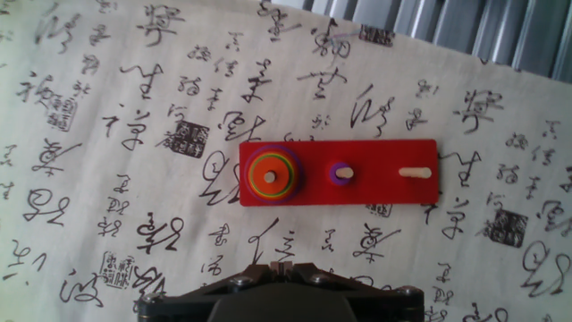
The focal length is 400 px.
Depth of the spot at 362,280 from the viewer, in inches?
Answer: I'd say 14.5 in.
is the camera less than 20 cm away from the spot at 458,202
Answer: no
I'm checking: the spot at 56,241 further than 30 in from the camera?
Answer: no
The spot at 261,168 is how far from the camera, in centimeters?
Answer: Its depth is about 32.2 cm.
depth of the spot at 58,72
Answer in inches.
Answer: I'd estimate 14.8 in.
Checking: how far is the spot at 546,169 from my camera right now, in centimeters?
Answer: I'd say 37.4 cm.
